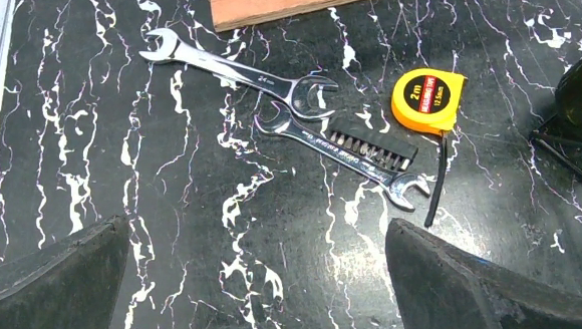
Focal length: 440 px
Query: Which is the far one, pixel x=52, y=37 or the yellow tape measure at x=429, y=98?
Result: Pixel x=52, y=37.
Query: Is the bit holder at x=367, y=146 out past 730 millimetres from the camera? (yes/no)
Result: No.
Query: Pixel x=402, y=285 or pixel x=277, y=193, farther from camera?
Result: Pixel x=277, y=193.
